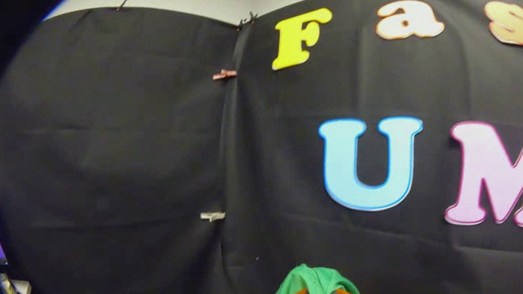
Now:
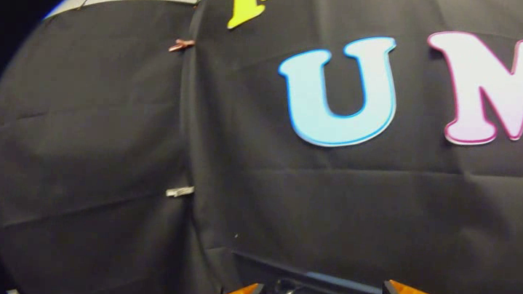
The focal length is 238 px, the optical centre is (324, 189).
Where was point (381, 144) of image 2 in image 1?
[393, 214]
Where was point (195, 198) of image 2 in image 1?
[225, 222]
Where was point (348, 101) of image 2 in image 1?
[374, 174]
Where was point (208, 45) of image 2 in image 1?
[250, 80]
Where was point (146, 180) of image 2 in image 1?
[184, 203]
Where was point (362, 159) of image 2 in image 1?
[376, 222]
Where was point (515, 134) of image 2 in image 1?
[500, 219]
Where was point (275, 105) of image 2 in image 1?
[310, 161]
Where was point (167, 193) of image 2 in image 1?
[201, 216]
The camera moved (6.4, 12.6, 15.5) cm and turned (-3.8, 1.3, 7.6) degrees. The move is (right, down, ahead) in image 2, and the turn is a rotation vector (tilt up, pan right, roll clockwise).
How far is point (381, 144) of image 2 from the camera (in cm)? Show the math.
Same point in image 1: (393, 214)
Lens distortion: too large to triangulate
Depth by eye ≈ 52.9 cm
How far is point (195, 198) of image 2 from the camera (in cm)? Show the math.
Same point in image 1: (225, 222)
Lens distortion: too large to triangulate
Depth by eye ≈ 84.7 cm
